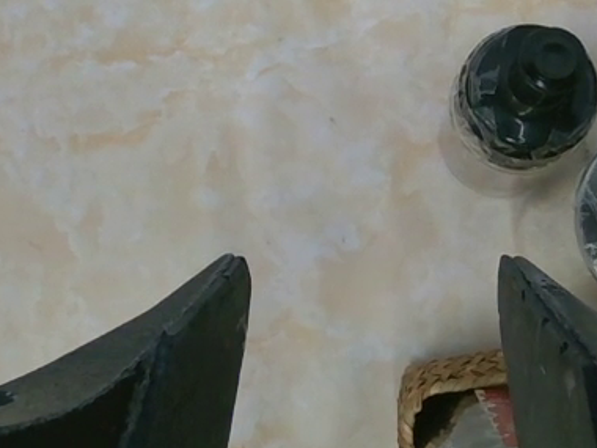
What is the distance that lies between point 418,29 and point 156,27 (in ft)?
0.514

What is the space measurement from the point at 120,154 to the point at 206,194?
2.25 inches

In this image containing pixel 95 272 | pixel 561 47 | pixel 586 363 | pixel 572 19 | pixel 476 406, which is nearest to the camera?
pixel 586 363

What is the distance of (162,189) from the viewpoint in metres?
0.403

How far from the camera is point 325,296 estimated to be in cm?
38.4

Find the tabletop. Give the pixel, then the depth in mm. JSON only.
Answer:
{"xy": [87, 44], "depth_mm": 417}

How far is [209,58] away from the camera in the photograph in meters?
0.405

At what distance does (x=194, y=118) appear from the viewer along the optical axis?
15.89 inches

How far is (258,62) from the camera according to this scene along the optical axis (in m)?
0.400

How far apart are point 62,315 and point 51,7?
18.5 cm

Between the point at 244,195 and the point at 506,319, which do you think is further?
the point at 244,195

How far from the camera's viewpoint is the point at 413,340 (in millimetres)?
375

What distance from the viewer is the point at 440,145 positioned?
0.379 m

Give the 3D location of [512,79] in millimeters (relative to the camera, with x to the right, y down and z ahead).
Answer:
(83, -56, 252)

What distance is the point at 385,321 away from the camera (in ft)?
1.240

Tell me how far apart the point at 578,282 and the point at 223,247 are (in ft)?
0.656

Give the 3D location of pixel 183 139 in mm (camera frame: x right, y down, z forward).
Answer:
(-66, -50, 404)

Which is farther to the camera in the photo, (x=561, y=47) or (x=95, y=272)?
(x=95, y=272)
